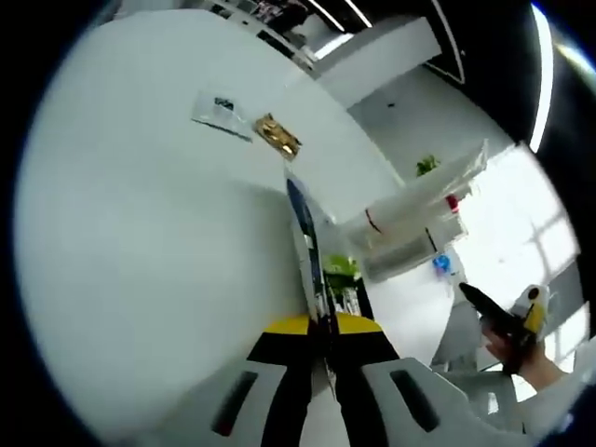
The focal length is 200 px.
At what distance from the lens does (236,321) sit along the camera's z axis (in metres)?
0.086

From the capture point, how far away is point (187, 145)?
0.106 metres

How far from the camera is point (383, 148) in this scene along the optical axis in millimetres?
2619

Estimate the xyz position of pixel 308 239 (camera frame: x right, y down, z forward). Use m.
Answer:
(-0.005, 0.007, 0.125)

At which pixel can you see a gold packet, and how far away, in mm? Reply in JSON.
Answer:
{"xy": [277, 137], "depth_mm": 205}

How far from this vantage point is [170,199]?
0.085 meters

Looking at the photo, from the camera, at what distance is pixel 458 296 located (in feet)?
5.556

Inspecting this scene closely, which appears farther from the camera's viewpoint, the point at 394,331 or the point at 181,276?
the point at 394,331

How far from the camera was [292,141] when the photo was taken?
23.0 cm

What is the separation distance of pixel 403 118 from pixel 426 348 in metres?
3.075

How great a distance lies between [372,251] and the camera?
223 mm

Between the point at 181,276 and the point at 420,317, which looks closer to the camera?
the point at 181,276

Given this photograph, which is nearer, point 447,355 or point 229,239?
point 229,239

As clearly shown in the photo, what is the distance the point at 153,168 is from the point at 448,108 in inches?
129.82

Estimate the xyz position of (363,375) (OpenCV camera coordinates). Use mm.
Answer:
(15, 48, 51)

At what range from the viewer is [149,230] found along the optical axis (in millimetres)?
69

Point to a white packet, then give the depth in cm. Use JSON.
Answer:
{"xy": [221, 113], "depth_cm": 14.8}

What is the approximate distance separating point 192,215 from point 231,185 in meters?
0.040

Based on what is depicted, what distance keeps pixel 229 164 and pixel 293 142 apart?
0.407 feet
